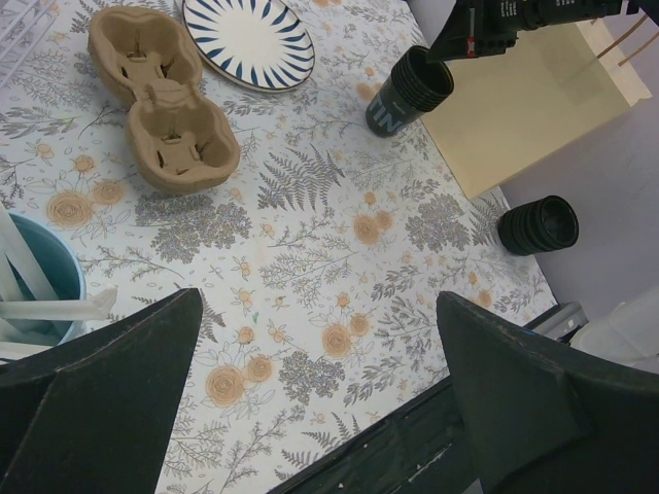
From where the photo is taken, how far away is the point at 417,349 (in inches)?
21.96

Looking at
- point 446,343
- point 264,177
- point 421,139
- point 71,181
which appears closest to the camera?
point 446,343

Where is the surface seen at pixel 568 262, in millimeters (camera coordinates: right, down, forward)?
(484, 24, 782)

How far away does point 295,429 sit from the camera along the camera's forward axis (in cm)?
43.8

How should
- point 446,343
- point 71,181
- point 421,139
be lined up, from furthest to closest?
point 421,139
point 71,181
point 446,343

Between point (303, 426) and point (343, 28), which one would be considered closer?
point (303, 426)

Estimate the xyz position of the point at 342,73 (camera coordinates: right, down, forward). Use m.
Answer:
(0.036, -0.300, 0.682)

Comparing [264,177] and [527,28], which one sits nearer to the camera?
[527,28]

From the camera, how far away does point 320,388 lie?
46.9 cm

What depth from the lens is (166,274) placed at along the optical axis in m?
0.428

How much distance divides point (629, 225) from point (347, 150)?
19.96 inches

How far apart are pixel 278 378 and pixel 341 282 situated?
0.151m

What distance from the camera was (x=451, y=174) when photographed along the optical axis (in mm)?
734

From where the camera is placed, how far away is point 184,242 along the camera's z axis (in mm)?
450

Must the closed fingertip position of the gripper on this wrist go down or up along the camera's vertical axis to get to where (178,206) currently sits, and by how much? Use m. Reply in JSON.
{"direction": "up", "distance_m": 0.069}

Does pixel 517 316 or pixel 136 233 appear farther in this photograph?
pixel 517 316

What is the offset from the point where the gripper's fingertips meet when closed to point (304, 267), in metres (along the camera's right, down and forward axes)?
(-0.020, 0.003, 0.365)

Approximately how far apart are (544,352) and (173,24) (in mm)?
516

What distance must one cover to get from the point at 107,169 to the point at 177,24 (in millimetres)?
187

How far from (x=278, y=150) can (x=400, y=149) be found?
0.234 m

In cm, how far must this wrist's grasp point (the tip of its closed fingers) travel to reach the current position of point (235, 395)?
31.5

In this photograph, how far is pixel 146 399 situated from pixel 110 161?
40.8 cm

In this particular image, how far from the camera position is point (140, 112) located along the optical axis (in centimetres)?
40.9

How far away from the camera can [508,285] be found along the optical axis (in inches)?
27.77

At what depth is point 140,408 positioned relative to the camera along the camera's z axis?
0.101 metres

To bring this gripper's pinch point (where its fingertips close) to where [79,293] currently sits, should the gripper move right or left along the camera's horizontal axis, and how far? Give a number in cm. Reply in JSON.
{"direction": "left", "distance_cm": 14.8}

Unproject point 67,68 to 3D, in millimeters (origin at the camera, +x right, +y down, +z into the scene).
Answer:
(-288, -207, 452)
